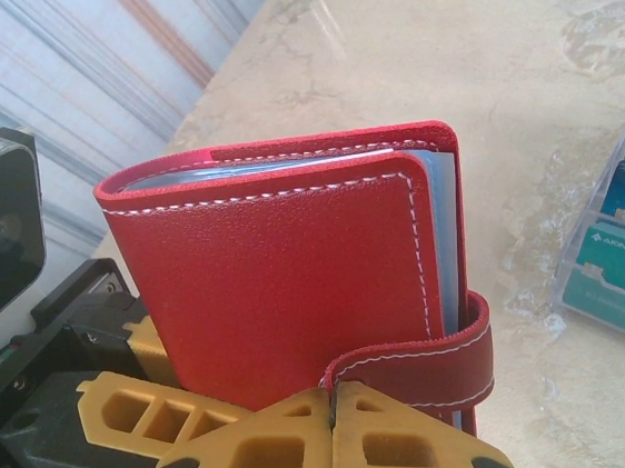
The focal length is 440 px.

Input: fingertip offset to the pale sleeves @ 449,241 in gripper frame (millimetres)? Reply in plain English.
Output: The gripper-frame move from the fingertips to the pale sleeves @ 449,241 is 23 mm right, 33 mm up and 13 mm forward.
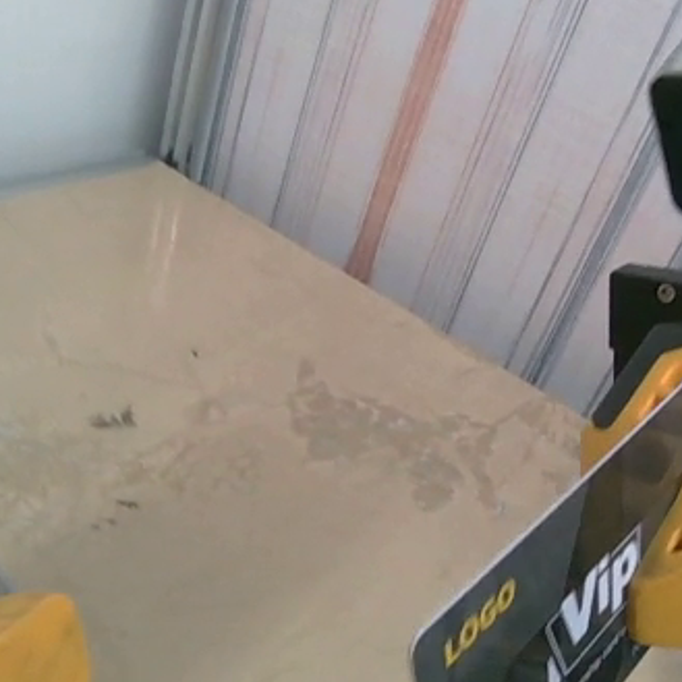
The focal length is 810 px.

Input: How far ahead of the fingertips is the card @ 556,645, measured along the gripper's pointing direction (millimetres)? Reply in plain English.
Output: The remaining forward travel before the fingers are even with the card @ 556,645 is 24 mm.
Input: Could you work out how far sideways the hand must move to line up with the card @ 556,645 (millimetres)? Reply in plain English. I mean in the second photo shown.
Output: Taken left-right from the claw, the card @ 556,645 is located 18 mm right.
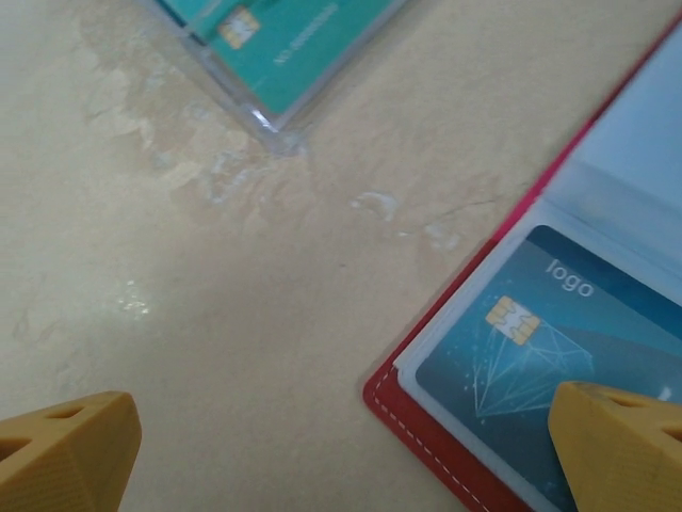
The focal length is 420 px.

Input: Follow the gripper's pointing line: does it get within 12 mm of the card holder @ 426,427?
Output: nope
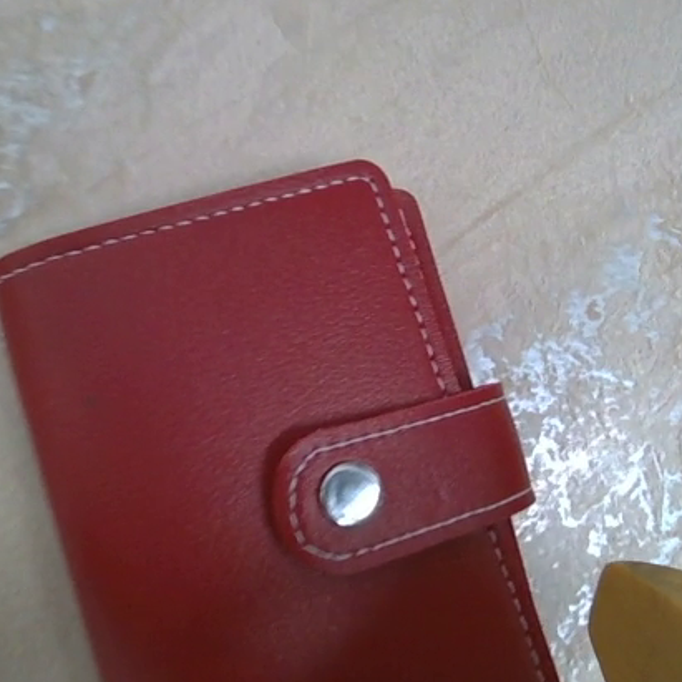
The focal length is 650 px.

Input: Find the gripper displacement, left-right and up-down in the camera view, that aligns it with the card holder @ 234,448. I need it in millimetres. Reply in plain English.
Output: The lateral and vertical move bringing the gripper in line with the card holder @ 234,448 is 5 mm left and 14 mm up.
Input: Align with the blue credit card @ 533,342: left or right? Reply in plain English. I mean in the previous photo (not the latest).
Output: For alignment with the blue credit card @ 533,342, the direction of travel is right.
